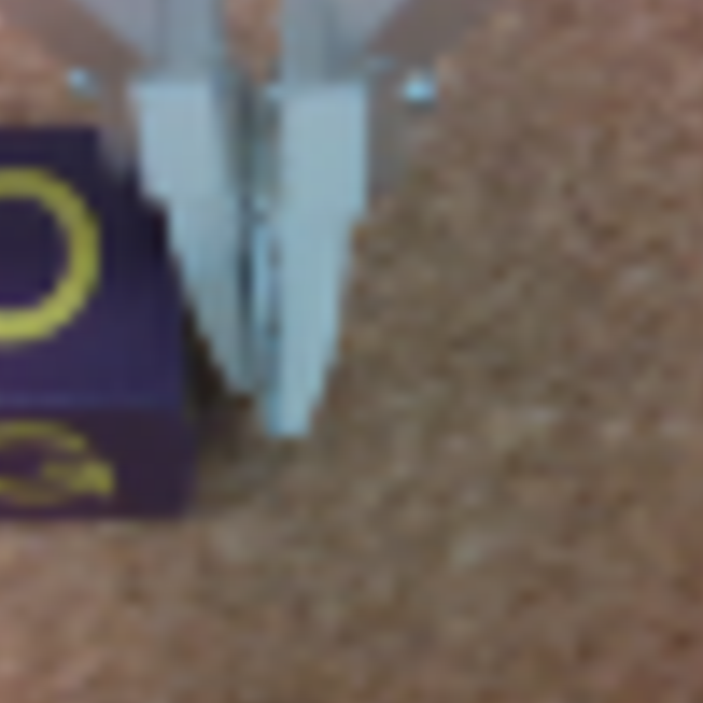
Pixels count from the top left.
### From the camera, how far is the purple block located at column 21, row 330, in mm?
~207 mm

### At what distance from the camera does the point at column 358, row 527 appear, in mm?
~185 mm

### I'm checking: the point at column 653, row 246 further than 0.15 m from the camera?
yes

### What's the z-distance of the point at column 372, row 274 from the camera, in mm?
~200 mm

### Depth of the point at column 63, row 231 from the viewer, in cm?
~19.2 cm

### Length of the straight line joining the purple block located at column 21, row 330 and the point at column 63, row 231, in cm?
~2.2 cm

